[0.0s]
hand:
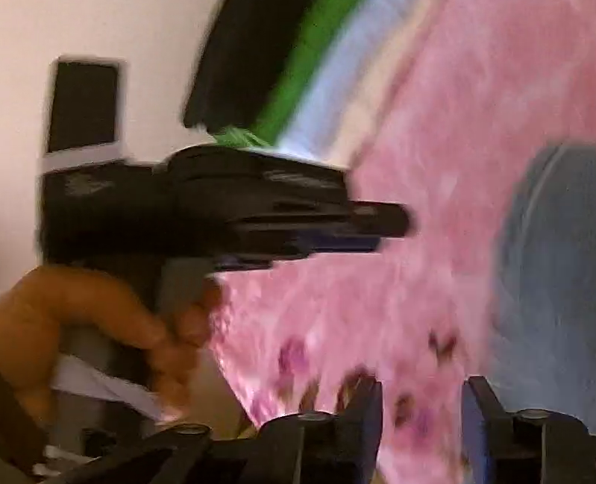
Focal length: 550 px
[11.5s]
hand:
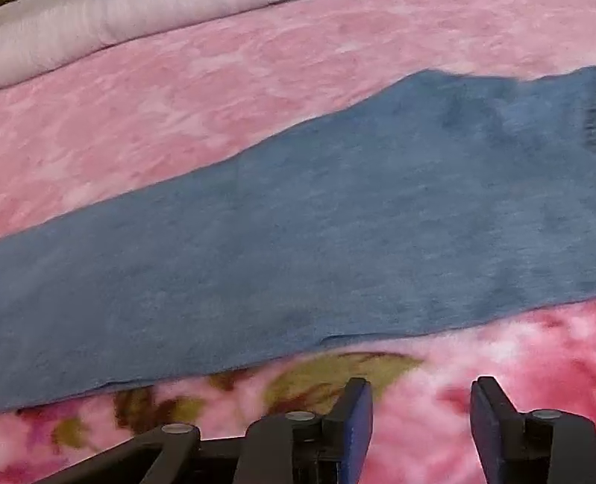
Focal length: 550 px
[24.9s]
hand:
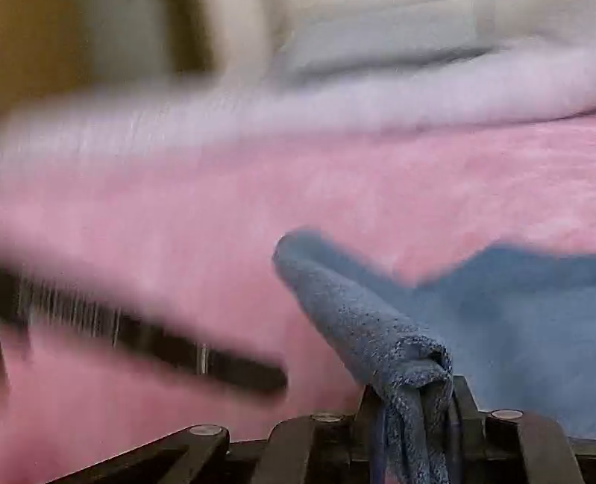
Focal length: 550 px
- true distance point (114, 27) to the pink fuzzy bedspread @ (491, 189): 269 centimetres
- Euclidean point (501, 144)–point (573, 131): 11 centimetres
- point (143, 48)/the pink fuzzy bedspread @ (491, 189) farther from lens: point (143, 48)
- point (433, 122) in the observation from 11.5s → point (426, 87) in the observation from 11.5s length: 5 centimetres
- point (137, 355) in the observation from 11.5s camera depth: 30 centimetres
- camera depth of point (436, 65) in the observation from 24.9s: 86 centimetres
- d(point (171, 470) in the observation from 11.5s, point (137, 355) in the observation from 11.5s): 23 centimetres
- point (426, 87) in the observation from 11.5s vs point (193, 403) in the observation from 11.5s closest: point (193, 403) in the observation from 11.5s
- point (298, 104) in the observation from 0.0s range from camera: 55 centimetres
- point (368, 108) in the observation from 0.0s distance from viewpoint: 51 centimetres
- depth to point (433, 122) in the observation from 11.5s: 41 centimetres
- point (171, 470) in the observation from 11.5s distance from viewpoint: 8 centimetres
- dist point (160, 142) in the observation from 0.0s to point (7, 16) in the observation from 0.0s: 61 centimetres
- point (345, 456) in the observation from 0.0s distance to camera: 9 centimetres
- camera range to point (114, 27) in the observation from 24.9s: 270 centimetres
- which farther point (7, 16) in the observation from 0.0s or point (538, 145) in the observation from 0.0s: point (7, 16) in the observation from 0.0s
